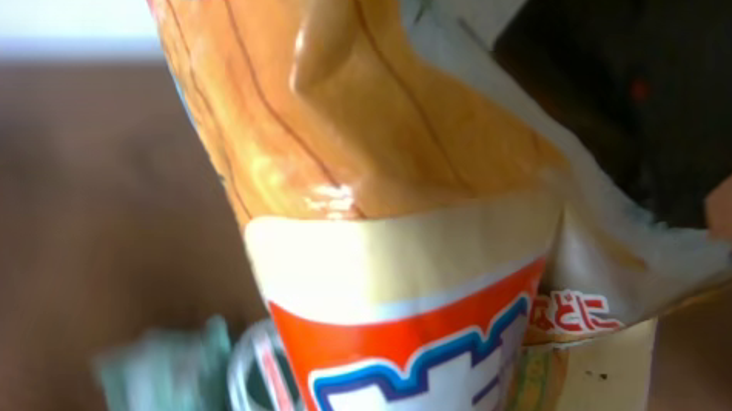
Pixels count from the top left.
Question: From the camera, how far is the spot at pixel x=2, y=310? Use a full sentence.
Answer: From where the picture was taken, the spot at pixel x=2, y=310 is about 39.1 cm away.

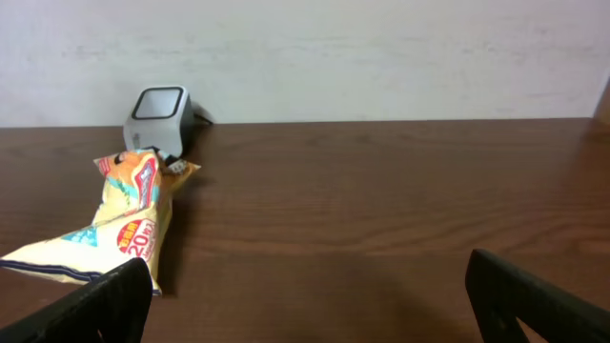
Question: From the camera, how far is the spot at pixel x=520, y=34? Use a full sentence.
Answer: From where the picture was taken, the spot at pixel x=520, y=34 is about 53.9 cm away.

